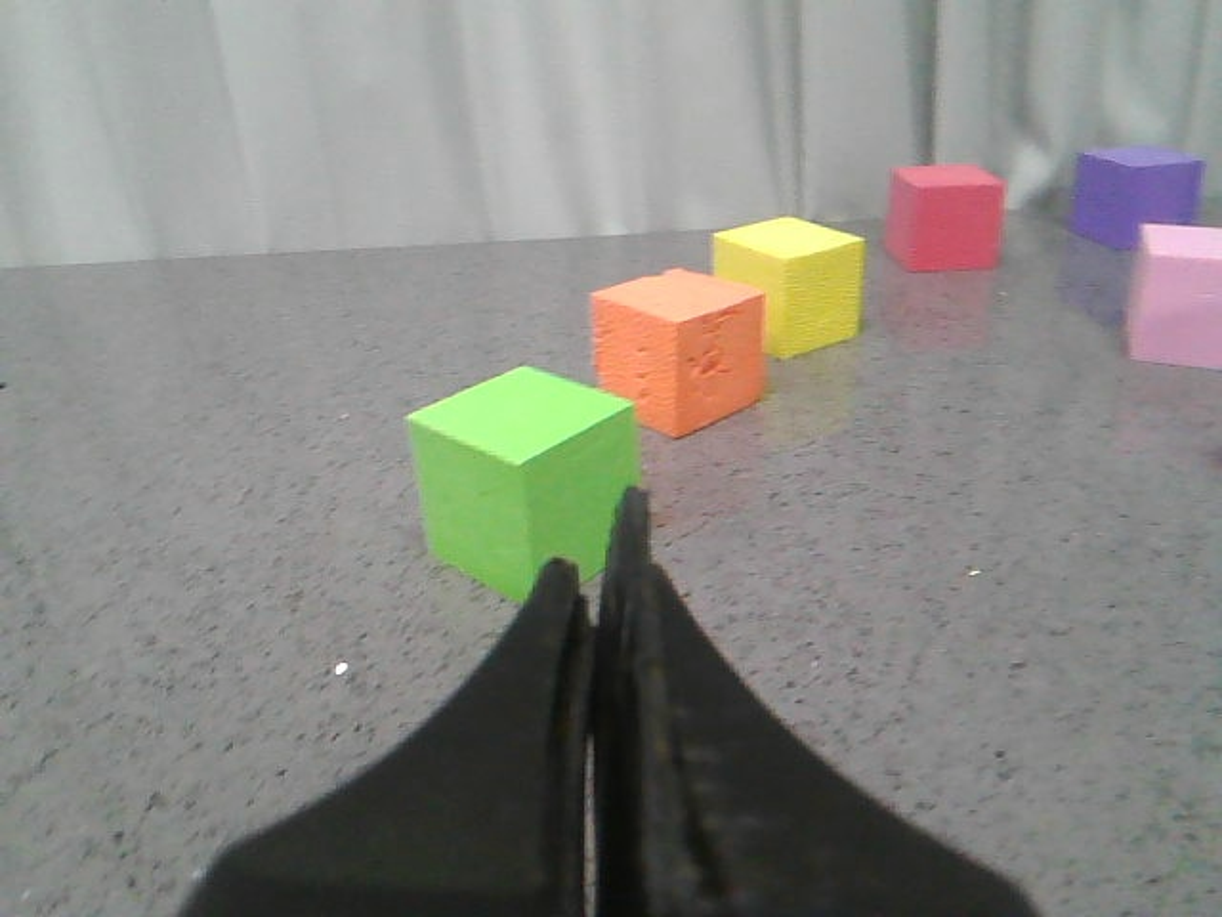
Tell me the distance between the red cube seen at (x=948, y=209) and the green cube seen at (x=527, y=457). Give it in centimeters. approximately 44.1 centimeters
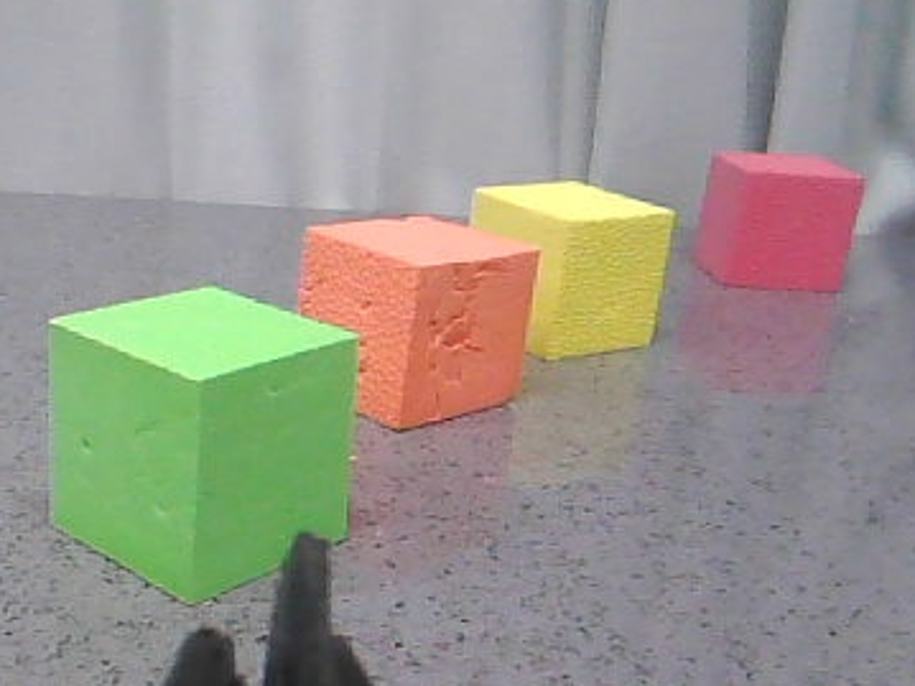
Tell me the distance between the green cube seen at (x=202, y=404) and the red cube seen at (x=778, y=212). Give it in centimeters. approximately 44.4 centimeters
